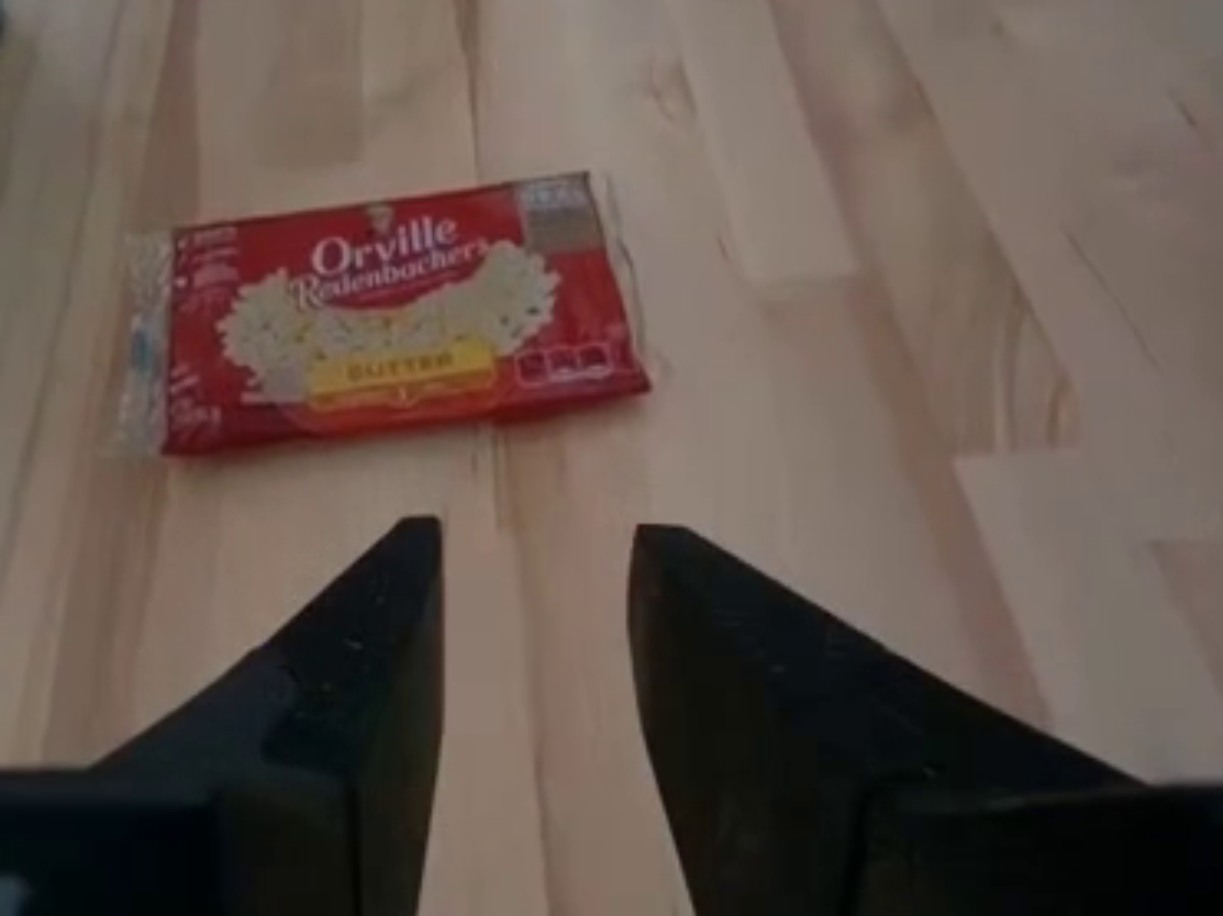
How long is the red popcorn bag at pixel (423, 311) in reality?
Roughly 7 in.
